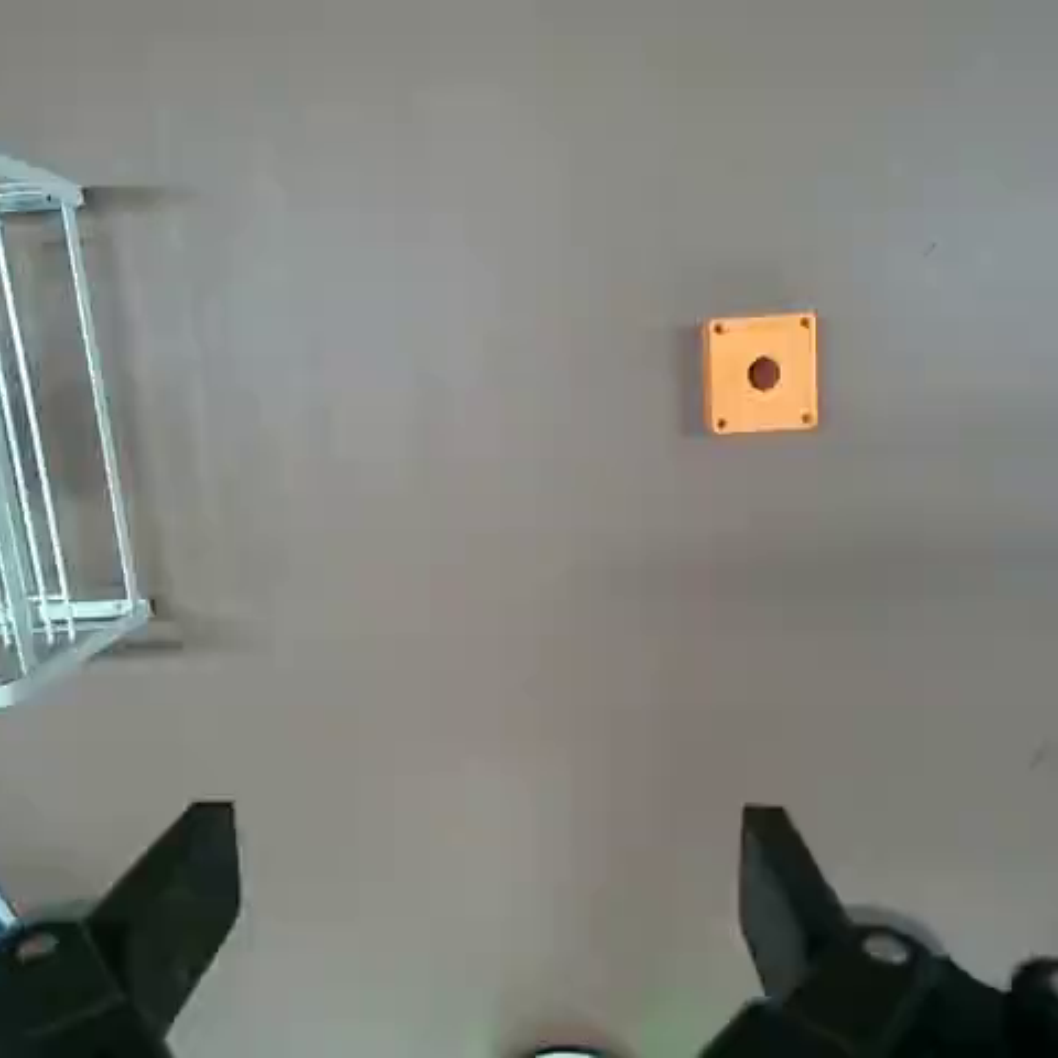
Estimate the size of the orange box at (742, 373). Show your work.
Actual span ~ 7.6 cm
Edges: (703, 375), (815, 372)
Apparent span = sqrt((815 - 703)**2 + (375 - 372)**2) = 112 px
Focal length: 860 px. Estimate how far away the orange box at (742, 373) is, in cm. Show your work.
Distance = focal length * actual span / apparent span = 860 * 7.6 / 112 = 58.4 cm
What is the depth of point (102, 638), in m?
0.58
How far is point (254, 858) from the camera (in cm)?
69.2
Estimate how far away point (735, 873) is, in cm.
68.4
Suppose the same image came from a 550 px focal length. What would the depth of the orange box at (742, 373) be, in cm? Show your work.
Distance = focal length * actual span / apparent span = 550 * 7.6 / 112 = 37.3 cm
